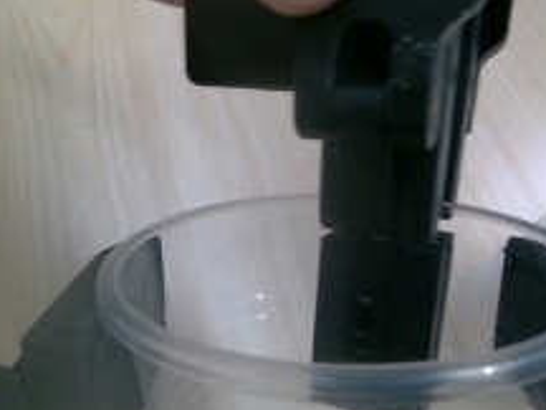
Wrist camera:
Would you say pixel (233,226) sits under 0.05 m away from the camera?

no

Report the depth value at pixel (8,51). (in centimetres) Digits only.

23.7

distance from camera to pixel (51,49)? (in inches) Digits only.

9.7

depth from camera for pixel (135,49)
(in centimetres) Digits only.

26.8

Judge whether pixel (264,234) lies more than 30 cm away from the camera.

no

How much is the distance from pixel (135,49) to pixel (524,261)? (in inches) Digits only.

8.6

